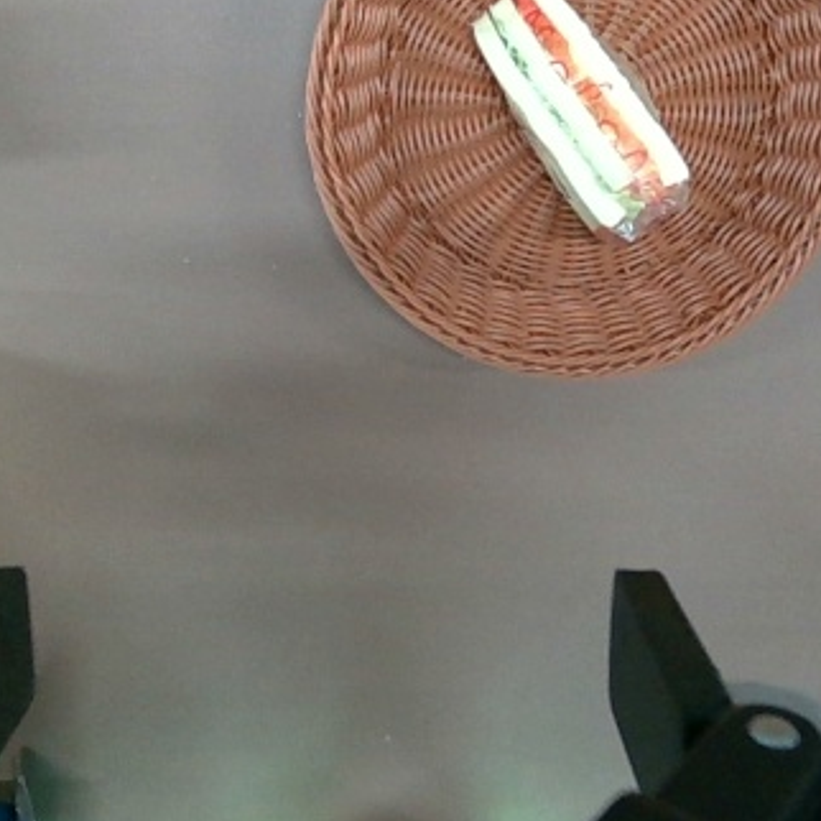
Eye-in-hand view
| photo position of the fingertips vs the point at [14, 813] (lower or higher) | Higher. |
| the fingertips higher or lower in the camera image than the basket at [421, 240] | Lower. |
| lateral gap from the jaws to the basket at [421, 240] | Right by 2.6 cm. |
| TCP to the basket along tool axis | 41.3 cm. |
